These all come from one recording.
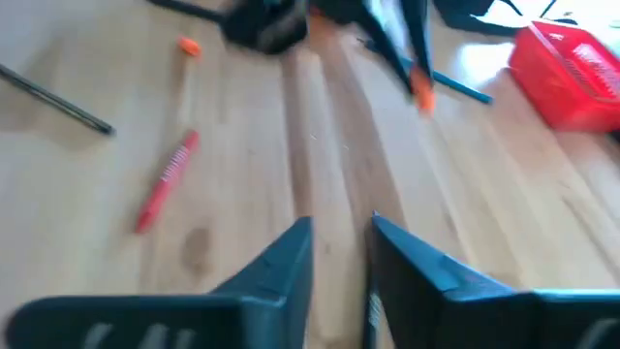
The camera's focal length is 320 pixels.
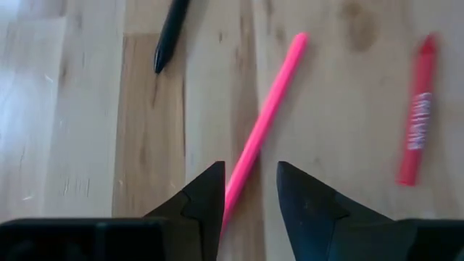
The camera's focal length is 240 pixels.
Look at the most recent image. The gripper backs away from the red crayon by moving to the left.
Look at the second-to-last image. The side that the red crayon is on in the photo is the left.
